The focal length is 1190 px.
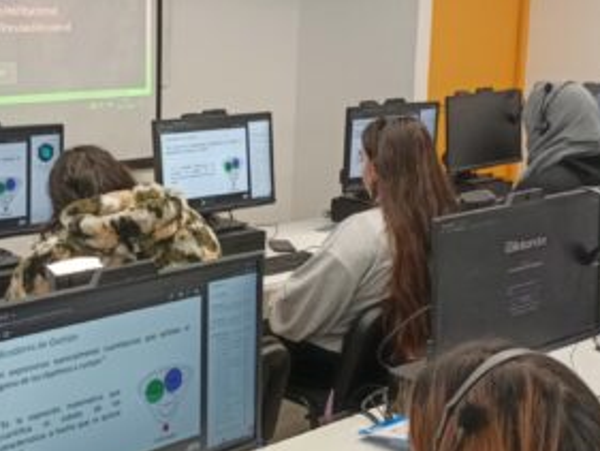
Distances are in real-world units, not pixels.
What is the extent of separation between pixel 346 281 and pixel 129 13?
11.4ft

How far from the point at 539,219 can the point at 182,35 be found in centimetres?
426

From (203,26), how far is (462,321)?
447 centimetres

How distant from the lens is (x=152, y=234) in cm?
251

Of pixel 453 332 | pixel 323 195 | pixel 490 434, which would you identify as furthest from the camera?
pixel 323 195

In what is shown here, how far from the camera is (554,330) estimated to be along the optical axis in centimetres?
251

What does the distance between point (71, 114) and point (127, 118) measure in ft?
1.18

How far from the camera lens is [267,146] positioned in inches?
174

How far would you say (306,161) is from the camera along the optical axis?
710 cm

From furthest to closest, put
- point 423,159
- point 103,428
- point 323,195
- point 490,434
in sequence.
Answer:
point 323,195
point 423,159
point 103,428
point 490,434

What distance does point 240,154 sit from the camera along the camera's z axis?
170 inches

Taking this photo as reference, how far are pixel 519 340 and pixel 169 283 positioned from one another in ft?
3.23

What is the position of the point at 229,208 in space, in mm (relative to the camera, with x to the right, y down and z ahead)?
(-258, -62, 4332)

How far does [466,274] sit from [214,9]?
4.51 meters

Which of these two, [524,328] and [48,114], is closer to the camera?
[524,328]

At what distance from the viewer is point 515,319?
2408 mm

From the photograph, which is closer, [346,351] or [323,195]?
[346,351]

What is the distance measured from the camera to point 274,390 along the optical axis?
8.57 feet

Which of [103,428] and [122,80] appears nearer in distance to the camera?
[103,428]

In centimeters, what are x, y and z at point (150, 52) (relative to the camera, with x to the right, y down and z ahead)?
(-79, -92, 625)

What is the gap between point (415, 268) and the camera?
9.55ft

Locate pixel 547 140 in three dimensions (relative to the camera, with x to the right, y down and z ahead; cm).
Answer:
(101, -35, 498)

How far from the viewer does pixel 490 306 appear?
2.34 metres
